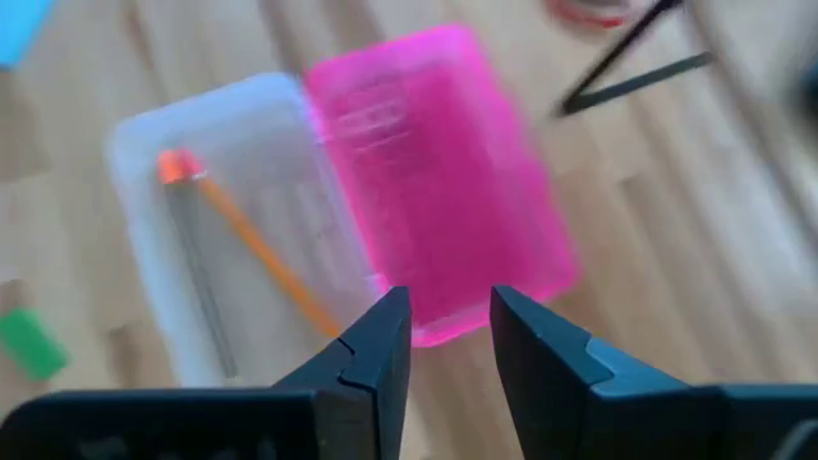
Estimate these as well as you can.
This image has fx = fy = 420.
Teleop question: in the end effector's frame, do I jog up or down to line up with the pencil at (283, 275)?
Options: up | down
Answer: down
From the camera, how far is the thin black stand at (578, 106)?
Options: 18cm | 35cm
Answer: 35cm
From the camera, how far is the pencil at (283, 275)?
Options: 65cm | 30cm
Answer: 30cm
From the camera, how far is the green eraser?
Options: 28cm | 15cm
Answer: 28cm
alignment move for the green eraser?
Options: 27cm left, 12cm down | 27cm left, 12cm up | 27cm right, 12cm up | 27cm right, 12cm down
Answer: 27cm left, 12cm down
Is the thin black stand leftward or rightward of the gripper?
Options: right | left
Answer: right
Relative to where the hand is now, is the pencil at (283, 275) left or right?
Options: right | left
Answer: left
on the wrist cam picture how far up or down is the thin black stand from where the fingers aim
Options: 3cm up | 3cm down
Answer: 3cm up
